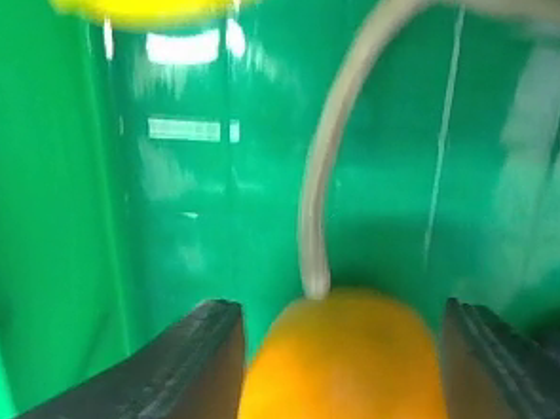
### Give me the depth of the spot at pixel (54,52). No need to be exact.
Around 6 in.

### Say the depth of the spot at pixel (152,226). No need to be exact.
I'd say 8 in.

### Along the viewing direction, how far away is the spot at pixel (454,387)? No need to be exact.
5 in, roughly.

### How much distance separates the camera from the spot at pixel (145,88)? No need to be exact.
That's 7 in.

### What's the distance to the spot at pixel (462,393) from the camera position? No need to be exact.
Looks like 5 in.

### Estimate the camera's range to the spot at pixel (327,351). No need to be exact.
Estimated at 7 in.

### How far away does the spot at pixel (319,141) sit from the point where this was shot? No need to be exact.
The camera is 7 in from the spot at pixel (319,141).

